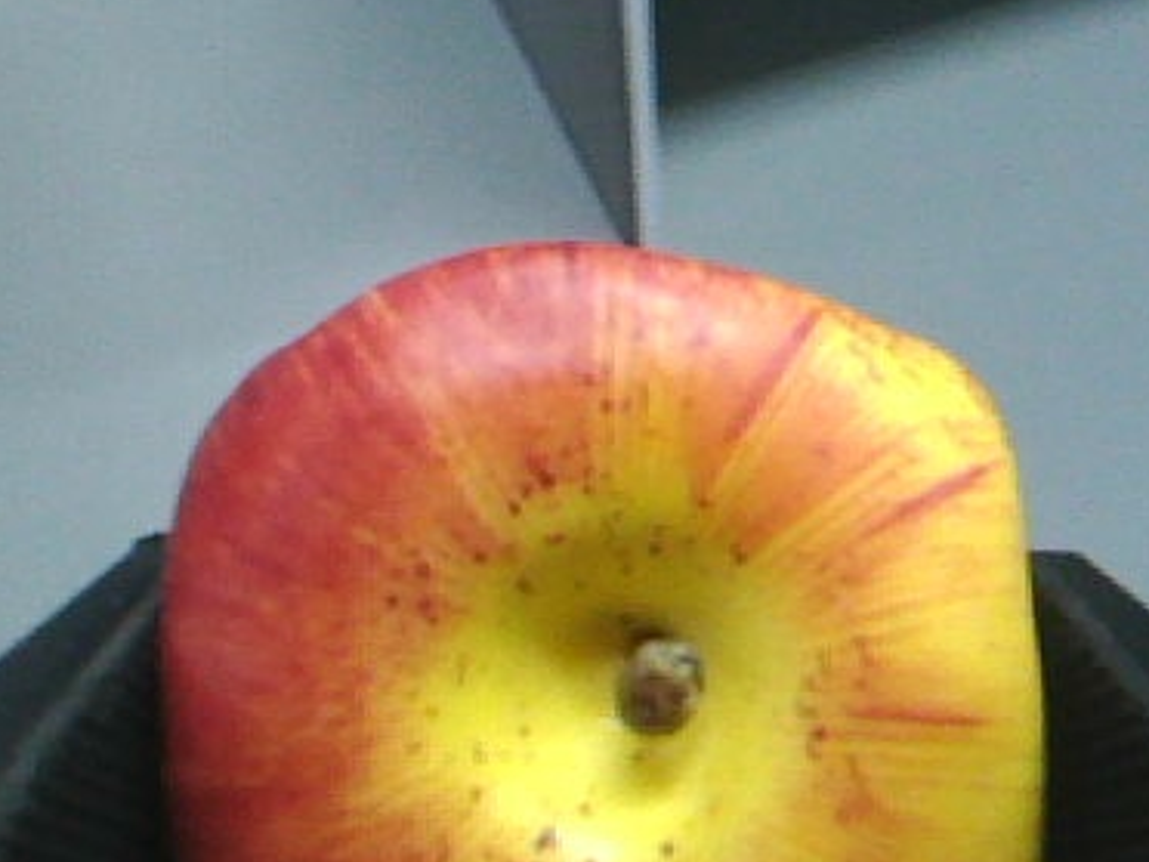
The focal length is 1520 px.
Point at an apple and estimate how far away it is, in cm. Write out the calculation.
Position in the image: (610, 662)
Endpoints: (168, 654), (1036, 654)
Apparent size = 1036 - 168 = 868 px
Physical size ≈ 6.3 cm
Depth = focal length · physical size / apparent size = 1520 · 6.3 / 868 = 11.0 cm
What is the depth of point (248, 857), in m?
0.074
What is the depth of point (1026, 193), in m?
1.415
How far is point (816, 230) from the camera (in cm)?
139.8
